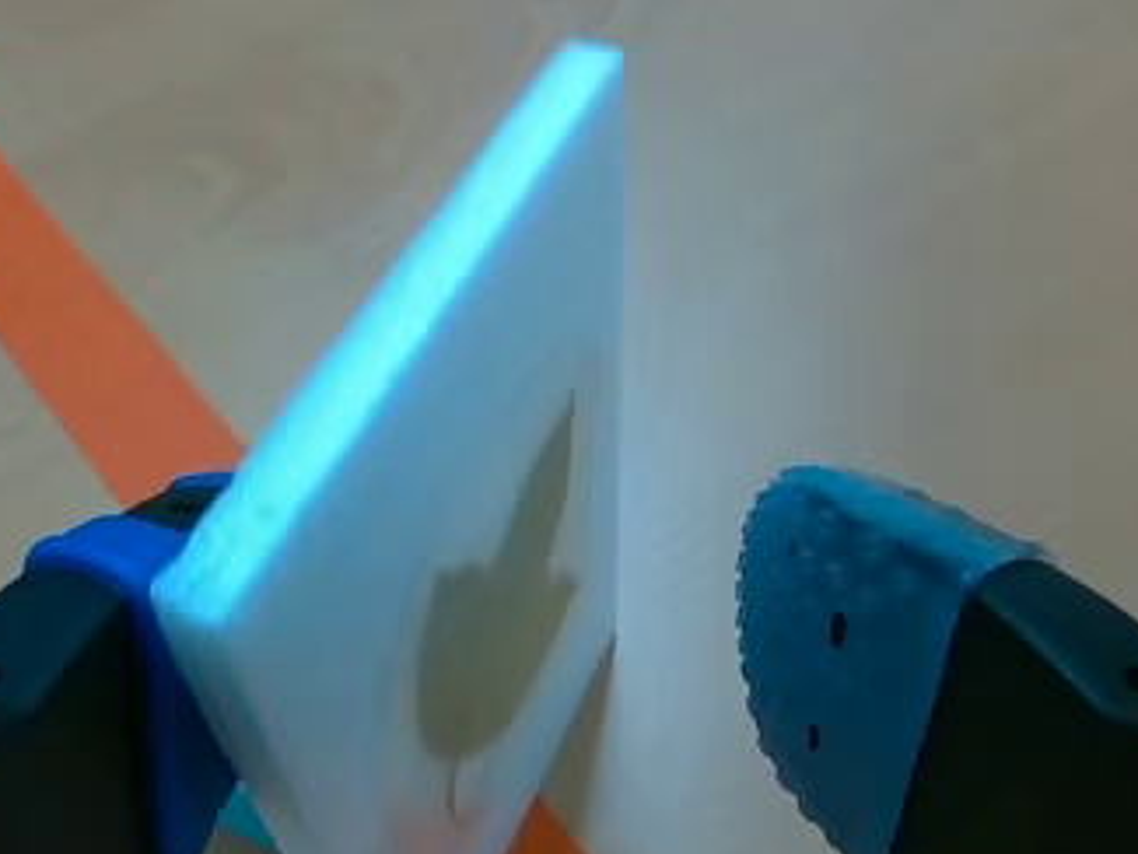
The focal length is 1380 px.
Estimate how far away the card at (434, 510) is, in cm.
12.8
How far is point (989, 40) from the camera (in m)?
0.249
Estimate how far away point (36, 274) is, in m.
0.230
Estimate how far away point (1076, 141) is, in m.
0.232
